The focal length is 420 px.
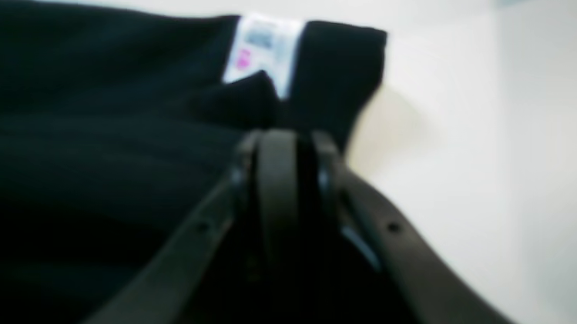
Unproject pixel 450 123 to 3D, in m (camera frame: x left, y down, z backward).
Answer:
(-0.090, -0.021, -0.235)

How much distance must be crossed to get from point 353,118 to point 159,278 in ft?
0.469

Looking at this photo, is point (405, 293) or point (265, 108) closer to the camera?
point (405, 293)

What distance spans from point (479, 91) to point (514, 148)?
0.038 meters

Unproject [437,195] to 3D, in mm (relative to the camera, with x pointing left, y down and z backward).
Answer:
(-77, 18, -217)

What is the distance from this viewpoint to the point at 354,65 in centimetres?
19.1

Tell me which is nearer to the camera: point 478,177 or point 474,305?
point 474,305

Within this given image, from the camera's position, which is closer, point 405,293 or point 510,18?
point 405,293

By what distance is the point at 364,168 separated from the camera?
21.8 cm

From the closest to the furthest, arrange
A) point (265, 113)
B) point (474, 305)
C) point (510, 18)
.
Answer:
point (474, 305) < point (265, 113) < point (510, 18)

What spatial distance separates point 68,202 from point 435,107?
188 mm

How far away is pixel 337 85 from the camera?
0.192 metres

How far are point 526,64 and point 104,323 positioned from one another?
0.904 feet

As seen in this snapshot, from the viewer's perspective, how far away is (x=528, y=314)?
0.199 m

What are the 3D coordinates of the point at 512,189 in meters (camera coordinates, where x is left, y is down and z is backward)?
(-0.121, 0.015, -0.224)

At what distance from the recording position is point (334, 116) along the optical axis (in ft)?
0.636

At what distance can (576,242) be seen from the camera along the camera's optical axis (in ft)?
0.713

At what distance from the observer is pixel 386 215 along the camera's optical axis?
86mm

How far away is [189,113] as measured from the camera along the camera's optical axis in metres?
0.187

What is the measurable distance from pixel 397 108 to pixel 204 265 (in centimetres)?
18.3

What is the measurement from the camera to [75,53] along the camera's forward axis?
0.197 meters

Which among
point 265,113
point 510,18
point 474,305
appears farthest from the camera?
point 510,18
